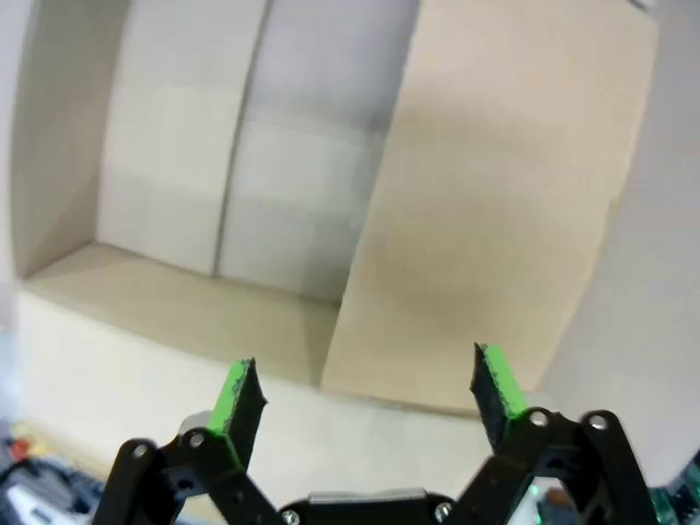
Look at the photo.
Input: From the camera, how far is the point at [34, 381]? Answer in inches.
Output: The point at [34, 381] sits about 8.2 in away.
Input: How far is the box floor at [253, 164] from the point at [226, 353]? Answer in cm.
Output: The distance is about 13.5 cm.
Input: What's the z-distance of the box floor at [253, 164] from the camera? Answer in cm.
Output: Maybe 27.0 cm.
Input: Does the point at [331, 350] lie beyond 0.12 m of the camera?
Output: yep
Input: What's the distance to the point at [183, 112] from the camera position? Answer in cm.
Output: The camera is 25.7 cm from the point at [183, 112].
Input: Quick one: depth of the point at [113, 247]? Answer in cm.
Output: 29.1 cm.
